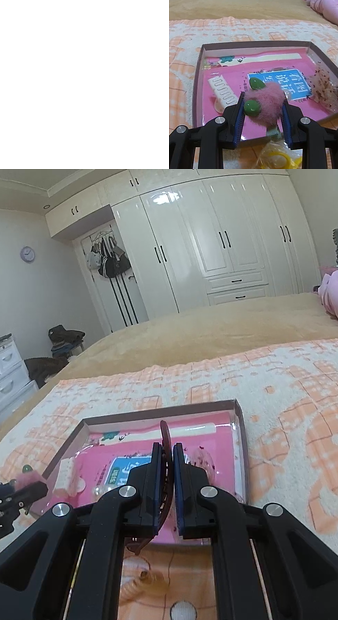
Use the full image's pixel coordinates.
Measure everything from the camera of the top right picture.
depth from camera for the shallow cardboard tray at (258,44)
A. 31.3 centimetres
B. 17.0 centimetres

A

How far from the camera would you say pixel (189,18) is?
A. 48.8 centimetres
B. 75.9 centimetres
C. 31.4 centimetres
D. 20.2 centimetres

A

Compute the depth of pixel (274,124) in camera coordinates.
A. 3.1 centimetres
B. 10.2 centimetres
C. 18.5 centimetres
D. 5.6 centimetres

B

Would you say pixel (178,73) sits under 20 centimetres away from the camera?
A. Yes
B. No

B

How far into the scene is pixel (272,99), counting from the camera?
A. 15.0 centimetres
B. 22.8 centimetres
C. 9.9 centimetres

C

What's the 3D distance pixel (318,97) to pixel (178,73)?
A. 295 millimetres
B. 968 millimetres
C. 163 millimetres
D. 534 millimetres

A

